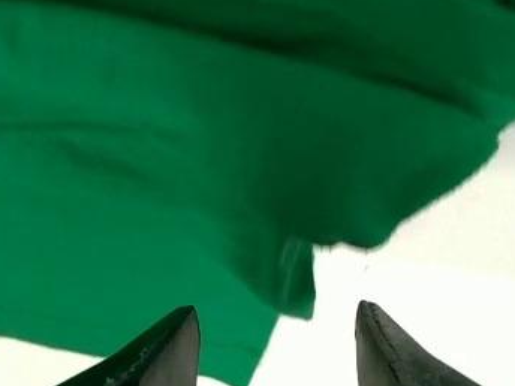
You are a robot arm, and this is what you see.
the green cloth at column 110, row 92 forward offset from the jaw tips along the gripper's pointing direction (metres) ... 0.053
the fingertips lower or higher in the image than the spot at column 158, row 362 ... higher
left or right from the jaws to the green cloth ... left
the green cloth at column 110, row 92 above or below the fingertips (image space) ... above
